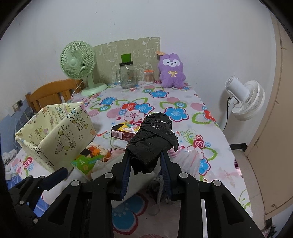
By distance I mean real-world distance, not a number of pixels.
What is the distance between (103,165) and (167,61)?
574 millimetres

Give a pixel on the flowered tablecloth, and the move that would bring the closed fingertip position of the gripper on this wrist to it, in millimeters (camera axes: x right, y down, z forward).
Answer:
[176, 113], offset (95, -73, 216)

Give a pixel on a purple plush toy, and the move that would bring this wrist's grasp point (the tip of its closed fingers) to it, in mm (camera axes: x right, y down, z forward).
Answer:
(171, 71), offset (130, -309, 386)

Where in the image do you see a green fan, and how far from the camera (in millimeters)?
(78, 63), 420 millimeters

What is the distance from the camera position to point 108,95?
1.734 feet

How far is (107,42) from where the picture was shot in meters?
0.54

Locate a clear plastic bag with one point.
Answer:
[188, 161]

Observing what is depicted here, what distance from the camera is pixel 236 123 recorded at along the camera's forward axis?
31.64 inches

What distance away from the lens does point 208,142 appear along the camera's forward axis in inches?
9.38

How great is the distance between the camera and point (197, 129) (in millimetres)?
278

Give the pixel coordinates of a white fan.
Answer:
[245, 99]

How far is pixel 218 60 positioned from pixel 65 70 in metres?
0.92

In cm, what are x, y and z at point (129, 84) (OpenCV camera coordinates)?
(-8.1, -21.8, 56.5)

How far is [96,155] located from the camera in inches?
8.00

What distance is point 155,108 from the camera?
38.0cm

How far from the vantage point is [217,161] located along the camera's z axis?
191 mm

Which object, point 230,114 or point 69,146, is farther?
point 230,114

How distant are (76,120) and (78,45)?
44.3cm

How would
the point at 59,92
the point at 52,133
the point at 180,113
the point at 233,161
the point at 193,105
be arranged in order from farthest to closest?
1. the point at 59,92
2. the point at 193,105
3. the point at 180,113
4. the point at 233,161
5. the point at 52,133

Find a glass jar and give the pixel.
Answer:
(127, 77)

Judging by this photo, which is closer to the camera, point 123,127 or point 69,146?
point 69,146

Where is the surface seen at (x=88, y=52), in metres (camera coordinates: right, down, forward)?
(-0.276, -0.350, 0.408)

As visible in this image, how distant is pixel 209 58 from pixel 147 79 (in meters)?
0.44
